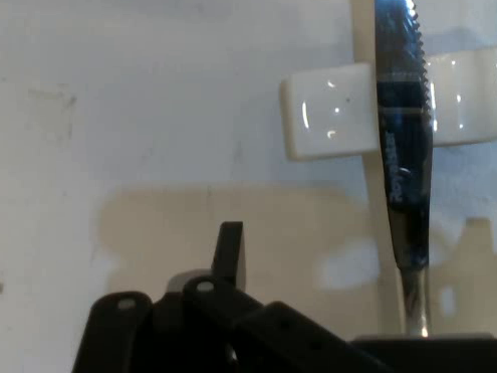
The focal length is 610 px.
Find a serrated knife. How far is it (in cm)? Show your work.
Location: (401, 143)
Opposite edges: (378, 126), (431, 123)
Span in pixels = sqrt((431 - 378)^2 + (126 - 123)^2) = 53 px
Actual span ≈ 1.7 cm
Depth = focal length * actual span / span in pixels = 610 * 1.7 / 53 = 19.6 cm
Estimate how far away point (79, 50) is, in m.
0.239
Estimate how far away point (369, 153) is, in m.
0.224
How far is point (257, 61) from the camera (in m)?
0.231
